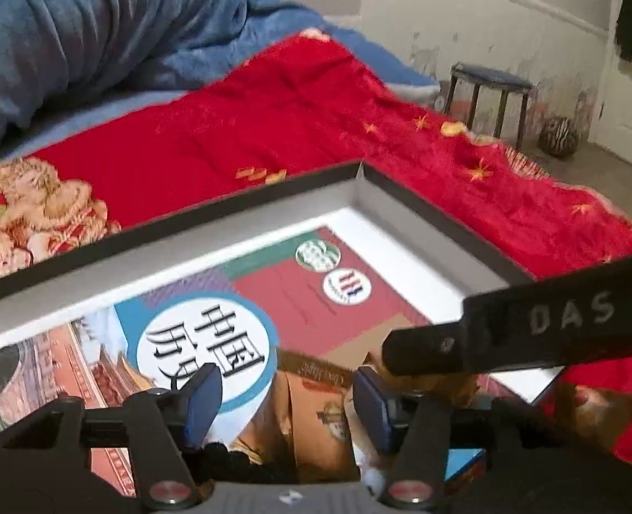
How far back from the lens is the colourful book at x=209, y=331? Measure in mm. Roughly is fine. 221 millimetres
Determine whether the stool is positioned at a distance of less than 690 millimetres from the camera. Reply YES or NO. NO
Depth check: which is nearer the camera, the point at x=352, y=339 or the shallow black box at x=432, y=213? the point at x=352, y=339
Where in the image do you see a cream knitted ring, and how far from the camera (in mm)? not visible
